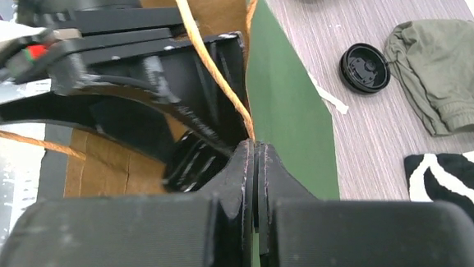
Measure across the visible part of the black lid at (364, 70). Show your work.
True span ≈ 8.6 cm
Edge pixels: (346, 52), (382, 88)
Span in the image = √((382 − 346)² + (88 − 52)²) = 51 px
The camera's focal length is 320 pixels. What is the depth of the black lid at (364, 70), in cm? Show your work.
Depth = focal length × true span ÷ span in the image = 320 × 8.6 ÷ 51 = 54.0 cm
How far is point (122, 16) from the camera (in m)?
0.158
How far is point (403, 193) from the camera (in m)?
0.496
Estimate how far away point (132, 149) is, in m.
0.232
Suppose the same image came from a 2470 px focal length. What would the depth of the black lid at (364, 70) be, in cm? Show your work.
Depth = focal length × true span ÷ span in the image = 2470 × 8.6 ÷ 51 = 416.5 cm
